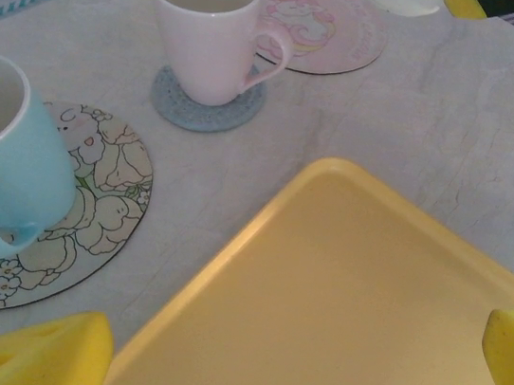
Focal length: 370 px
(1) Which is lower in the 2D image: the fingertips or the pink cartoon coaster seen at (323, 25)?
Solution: the fingertips
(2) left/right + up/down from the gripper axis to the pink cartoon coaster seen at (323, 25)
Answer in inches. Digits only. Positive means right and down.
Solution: 1.4, -2.3
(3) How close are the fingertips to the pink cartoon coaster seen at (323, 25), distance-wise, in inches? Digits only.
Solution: 16.2
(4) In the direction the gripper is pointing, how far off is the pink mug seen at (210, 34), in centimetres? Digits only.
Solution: 21.6
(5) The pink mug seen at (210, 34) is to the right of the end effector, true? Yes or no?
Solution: no
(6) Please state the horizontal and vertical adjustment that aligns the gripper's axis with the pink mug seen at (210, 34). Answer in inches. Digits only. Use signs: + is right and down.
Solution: -2.3, -2.3
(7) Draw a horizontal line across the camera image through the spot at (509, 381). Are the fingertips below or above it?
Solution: above
